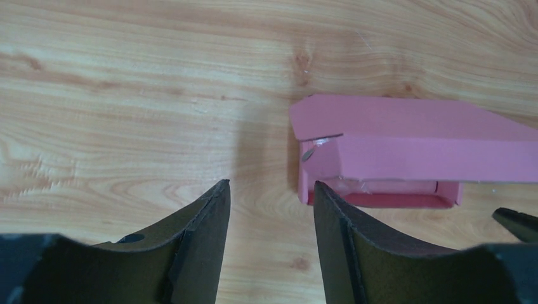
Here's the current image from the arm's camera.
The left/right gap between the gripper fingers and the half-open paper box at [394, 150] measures 2.6 inches to the right.
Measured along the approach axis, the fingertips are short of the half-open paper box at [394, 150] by 0.5 inches.
